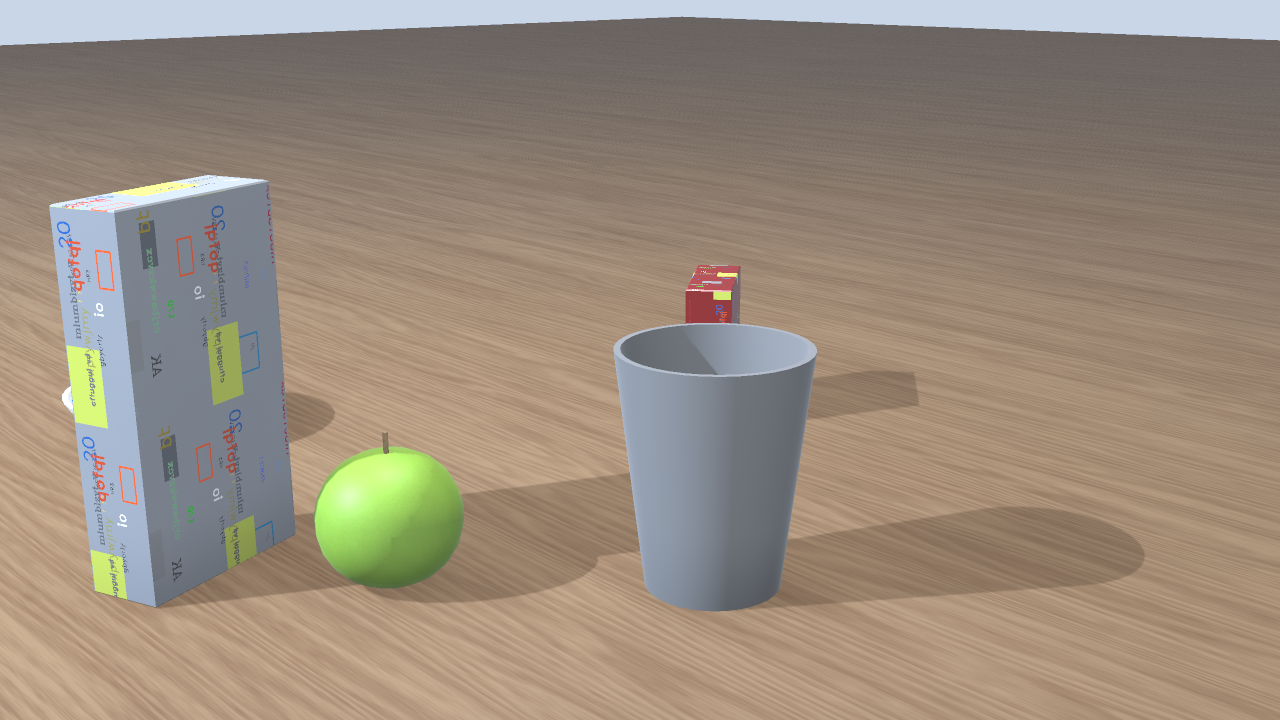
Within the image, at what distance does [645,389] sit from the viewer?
60.8 centimetres

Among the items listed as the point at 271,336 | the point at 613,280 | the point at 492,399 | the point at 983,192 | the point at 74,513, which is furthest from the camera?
the point at 983,192

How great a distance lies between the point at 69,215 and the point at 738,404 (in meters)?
0.29

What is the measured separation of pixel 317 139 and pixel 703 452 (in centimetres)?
182.0

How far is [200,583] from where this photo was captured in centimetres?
66.4

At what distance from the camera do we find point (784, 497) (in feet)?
2.07

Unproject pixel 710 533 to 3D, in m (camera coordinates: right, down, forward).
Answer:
(0.031, 0.076, 0.621)

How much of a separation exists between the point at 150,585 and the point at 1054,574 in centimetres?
41.8

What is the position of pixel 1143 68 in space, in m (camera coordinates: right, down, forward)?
(1.299, -0.752, 3.665)

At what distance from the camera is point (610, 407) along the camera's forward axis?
92.5 centimetres

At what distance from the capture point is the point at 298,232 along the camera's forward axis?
1.52 metres

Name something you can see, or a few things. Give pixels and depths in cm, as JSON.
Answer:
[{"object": "box", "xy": [175, 380], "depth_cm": 63.4}]

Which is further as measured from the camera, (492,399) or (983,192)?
(983,192)

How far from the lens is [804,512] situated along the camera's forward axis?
749mm

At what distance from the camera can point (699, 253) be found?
4.604 ft

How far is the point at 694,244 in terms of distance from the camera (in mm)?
1447

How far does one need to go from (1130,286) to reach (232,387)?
863mm
